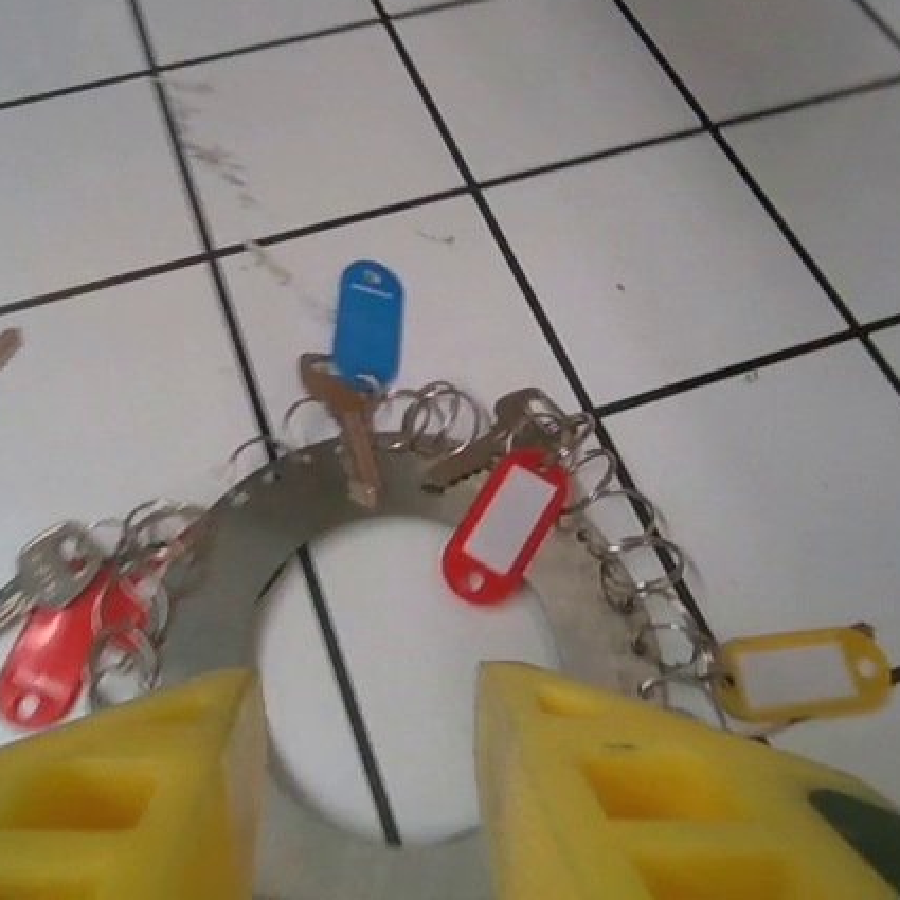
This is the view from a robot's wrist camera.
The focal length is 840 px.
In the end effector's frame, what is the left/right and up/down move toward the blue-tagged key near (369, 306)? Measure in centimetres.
right by 0.3, down by 2.4
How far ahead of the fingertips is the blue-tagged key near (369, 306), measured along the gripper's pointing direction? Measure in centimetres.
19.7
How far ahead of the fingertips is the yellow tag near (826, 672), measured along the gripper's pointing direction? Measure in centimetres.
10.3
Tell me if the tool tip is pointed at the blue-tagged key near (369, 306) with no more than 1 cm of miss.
Nope
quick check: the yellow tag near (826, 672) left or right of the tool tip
right
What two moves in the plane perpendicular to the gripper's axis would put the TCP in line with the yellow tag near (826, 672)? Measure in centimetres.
right by 12.8, down by 9.6
